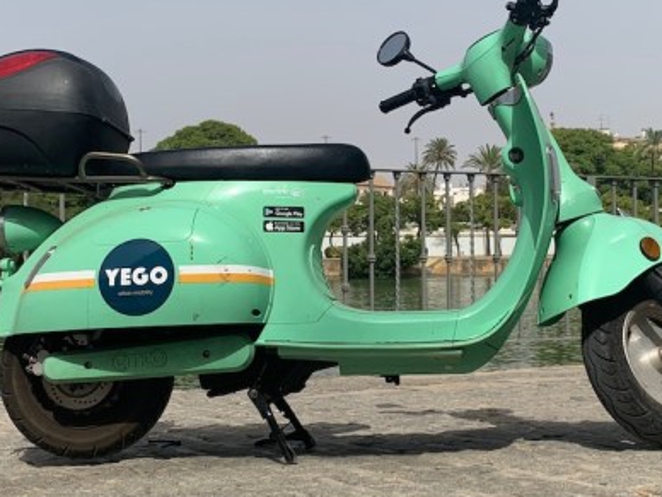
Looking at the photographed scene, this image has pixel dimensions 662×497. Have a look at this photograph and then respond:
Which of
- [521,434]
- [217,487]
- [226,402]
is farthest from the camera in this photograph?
[226,402]

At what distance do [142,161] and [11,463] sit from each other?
3.88 ft

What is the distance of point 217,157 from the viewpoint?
13.9 ft

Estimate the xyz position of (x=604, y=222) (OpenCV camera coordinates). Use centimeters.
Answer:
(100, -9, 431)

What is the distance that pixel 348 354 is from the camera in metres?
4.19

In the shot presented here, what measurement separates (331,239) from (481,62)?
328cm

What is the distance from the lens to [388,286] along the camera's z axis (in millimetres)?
7273

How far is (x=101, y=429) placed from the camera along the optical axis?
4284 millimetres

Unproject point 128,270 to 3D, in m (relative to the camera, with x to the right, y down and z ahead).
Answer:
(-0.66, 0.07, 3.96)

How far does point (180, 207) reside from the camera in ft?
13.5

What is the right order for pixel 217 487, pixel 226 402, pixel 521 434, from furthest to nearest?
pixel 226 402 > pixel 521 434 > pixel 217 487

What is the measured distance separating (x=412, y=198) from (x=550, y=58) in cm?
336

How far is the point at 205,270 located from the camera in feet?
13.0

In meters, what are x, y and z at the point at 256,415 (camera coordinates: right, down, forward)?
(-0.35, 0.80, 5.78)

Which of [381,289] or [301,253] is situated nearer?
[301,253]

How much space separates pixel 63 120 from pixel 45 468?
1202 millimetres

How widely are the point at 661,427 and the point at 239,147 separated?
5.73ft

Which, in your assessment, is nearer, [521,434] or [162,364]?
[162,364]

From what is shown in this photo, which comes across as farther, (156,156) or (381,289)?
(381,289)

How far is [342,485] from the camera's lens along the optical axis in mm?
3724

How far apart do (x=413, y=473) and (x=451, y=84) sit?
1548mm

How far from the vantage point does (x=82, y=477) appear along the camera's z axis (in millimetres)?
4026

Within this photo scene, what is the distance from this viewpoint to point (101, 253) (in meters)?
4.00
